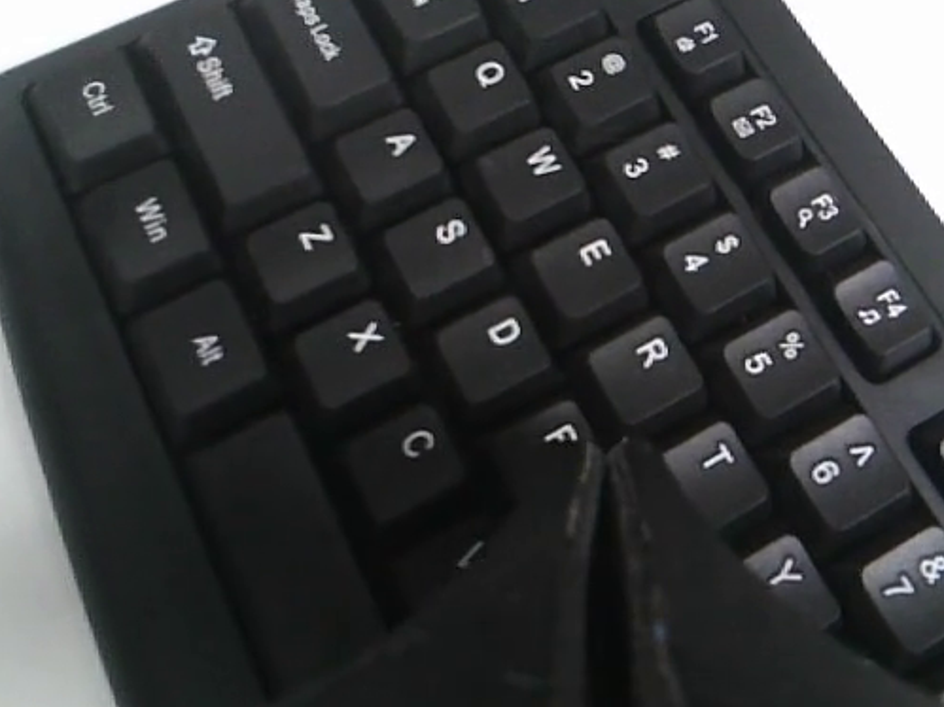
What planar nudge makes the fingers point straight at the keyboard @ x=309, y=295? Answer in a sentence.
The in-plane displacement between the gripper axis and the keyboard @ x=309, y=295 amounts to 0.045 metres left and 0.023 metres up.
Measured only along the gripper's pointing direction, how far away from the fingertips is the keyboard @ x=309, y=295? Answer in a sentence.
The approach-axis offset between the TCP and the keyboard @ x=309, y=295 is 0.036 metres.
